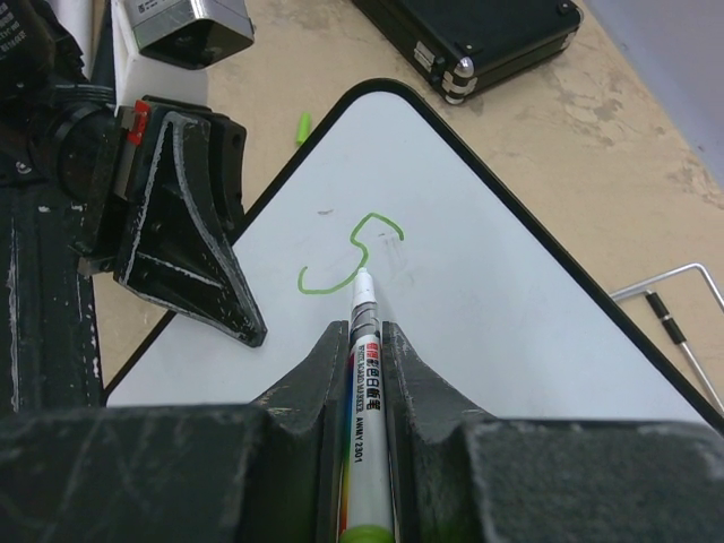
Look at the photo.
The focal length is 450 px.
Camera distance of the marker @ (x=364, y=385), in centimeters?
11.2
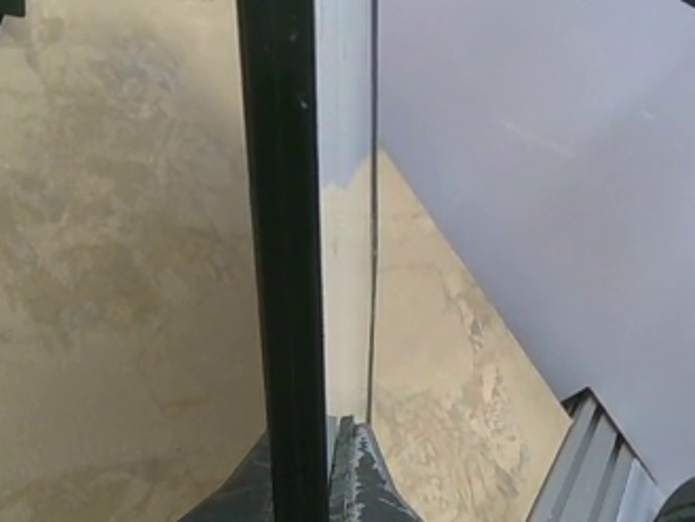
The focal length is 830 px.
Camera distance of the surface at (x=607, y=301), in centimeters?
65.3
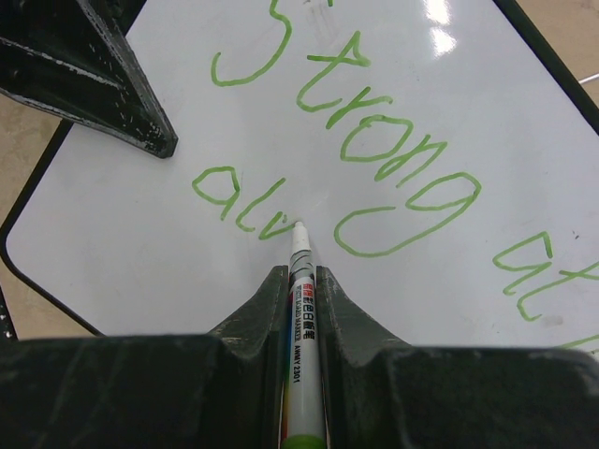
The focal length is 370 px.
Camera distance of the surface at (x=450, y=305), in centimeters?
19.7
